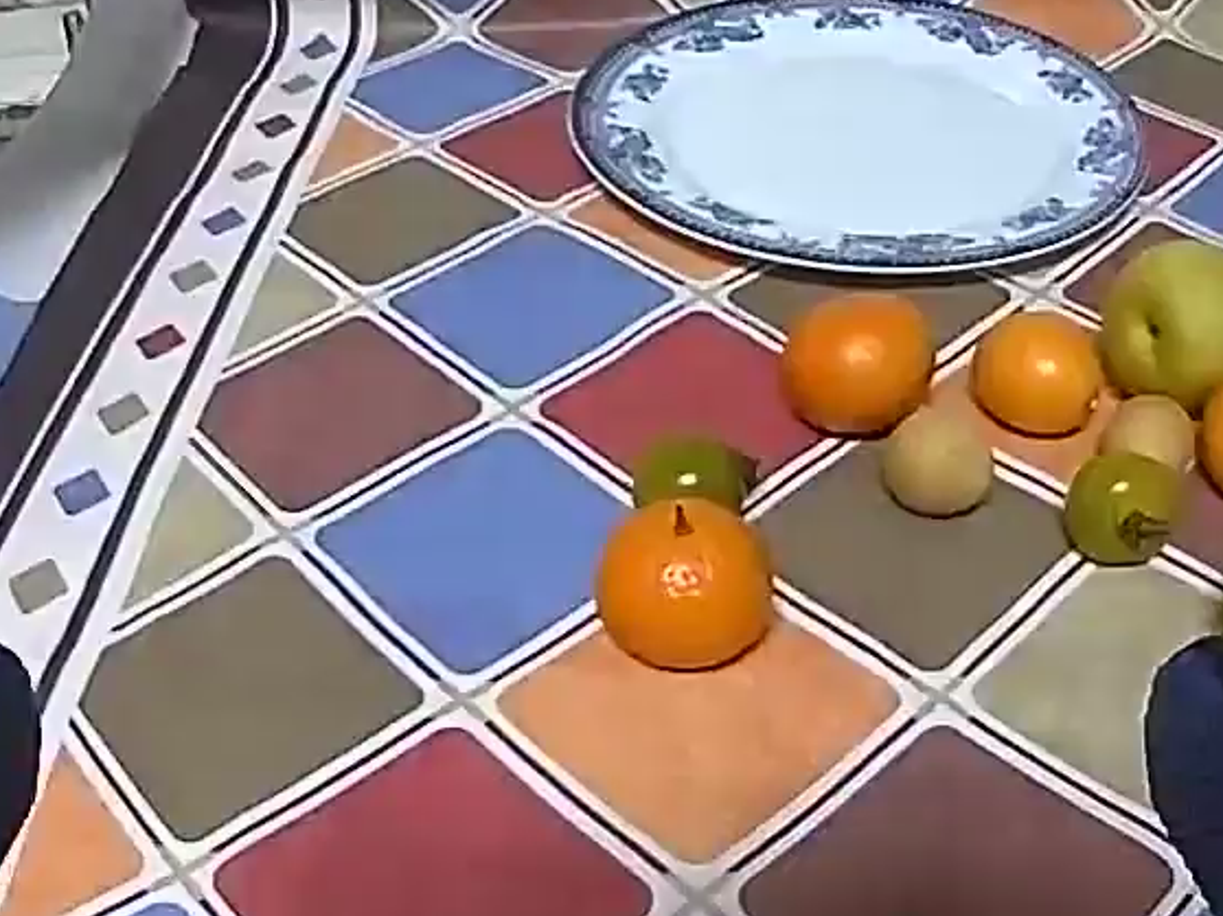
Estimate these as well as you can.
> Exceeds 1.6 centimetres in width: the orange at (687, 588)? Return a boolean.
true
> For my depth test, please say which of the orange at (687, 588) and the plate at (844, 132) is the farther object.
the plate
